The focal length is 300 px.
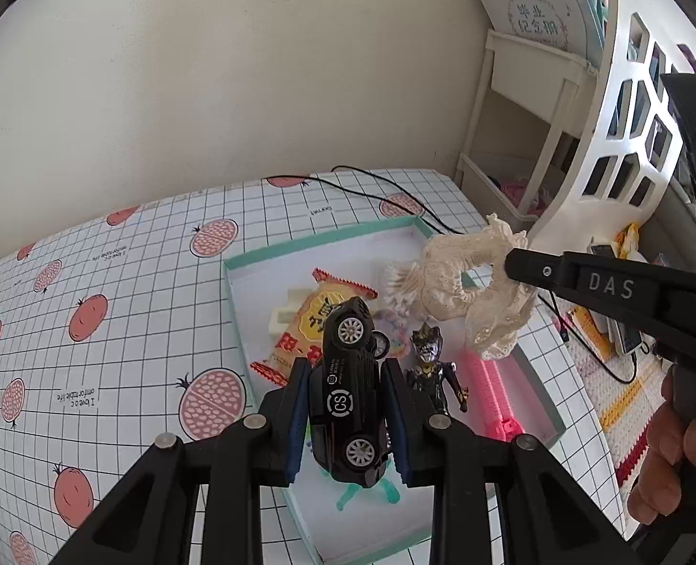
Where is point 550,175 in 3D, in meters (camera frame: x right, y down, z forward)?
(0.495, -0.267, 0.561)

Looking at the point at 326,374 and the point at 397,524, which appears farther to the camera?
the point at 397,524

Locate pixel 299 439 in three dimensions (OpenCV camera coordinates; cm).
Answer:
(-1.5, 4.7, 7.9)

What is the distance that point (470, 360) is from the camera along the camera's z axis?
239 millimetres

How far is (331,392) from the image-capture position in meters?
0.096

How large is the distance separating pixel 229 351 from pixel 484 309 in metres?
0.217

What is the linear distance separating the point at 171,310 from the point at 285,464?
27.1 cm

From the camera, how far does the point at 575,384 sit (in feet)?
0.788

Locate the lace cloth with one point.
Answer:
(465, 278)

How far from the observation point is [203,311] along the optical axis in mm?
276

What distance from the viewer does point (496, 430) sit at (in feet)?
0.634

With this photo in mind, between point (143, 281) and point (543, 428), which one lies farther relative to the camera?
point (143, 281)

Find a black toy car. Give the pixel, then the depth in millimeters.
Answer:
(348, 393), 95 millimeters

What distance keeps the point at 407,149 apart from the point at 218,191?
0.358 meters

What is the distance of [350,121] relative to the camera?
1.518ft

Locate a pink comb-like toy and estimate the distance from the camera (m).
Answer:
[490, 397], 0.211 m

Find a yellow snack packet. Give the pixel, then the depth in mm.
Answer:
(308, 328), 204 mm

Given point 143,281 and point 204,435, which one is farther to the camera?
point 143,281

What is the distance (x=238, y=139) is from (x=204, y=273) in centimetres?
26.9

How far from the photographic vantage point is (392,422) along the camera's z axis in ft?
0.281

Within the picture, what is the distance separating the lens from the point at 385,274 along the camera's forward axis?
28.9cm
